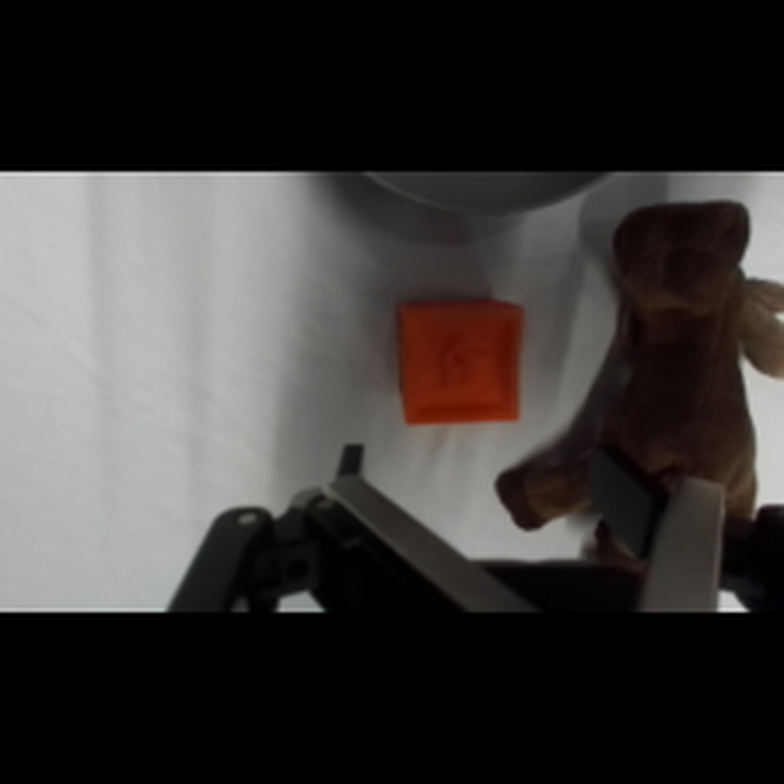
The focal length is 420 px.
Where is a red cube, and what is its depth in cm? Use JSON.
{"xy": [460, 362], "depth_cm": 19.5}
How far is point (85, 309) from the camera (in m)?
0.234
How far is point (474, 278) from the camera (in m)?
0.236
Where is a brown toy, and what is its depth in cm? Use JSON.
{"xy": [673, 351], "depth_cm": 20.5}
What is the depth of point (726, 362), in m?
0.197
